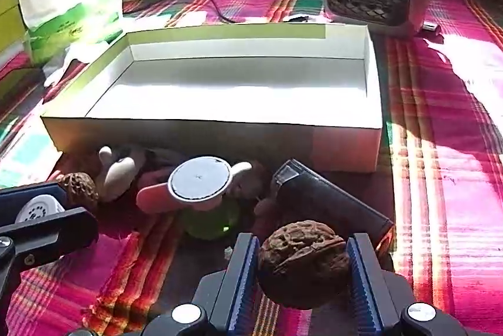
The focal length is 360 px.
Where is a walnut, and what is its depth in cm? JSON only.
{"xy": [303, 271], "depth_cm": 10.4}
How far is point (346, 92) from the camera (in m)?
0.281
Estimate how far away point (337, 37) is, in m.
0.309
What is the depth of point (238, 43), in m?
0.324
